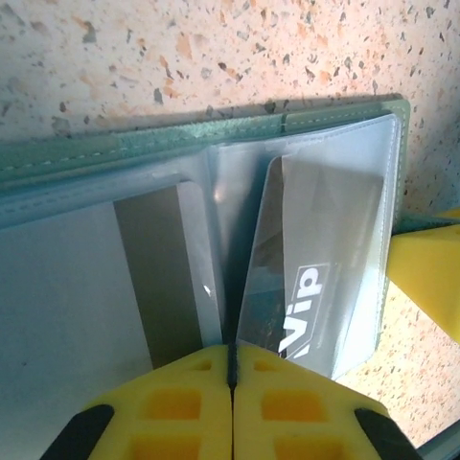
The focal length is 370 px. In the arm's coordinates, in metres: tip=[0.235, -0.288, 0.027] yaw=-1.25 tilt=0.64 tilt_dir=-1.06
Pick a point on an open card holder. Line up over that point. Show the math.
Open card holder: at (65, 163)
Going straight down, the gripper lands at: (217, 351)
Offset right in the picture ≈ -0.028 m
Offset up in the picture ≈ 0.052 m
Picture right, in the arm's axes = (cos(yaw), sin(yaw)) = (cos(-1.25), sin(-1.25)) = (0.315, -0.949)
Picture up, in the arm's axes = (-sin(yaw), cos(yaw)) = (0.949, 0.315)
Move = offset right × picture right + offset up × picture up = -0.028 × (0.315, -0.949) + 0.052 × (0.949, 0.315) = (0.041, 0.043) m
Target = tip + move = (0.235, -0.288) + (0.041, 0.043) = (0.276, -0.245) m
Length of the move = √(0.041² + 0.043²) = 0.059 m
Lined up before moving (within 0.02 m)? 0.059 ≥ 0.02, so no
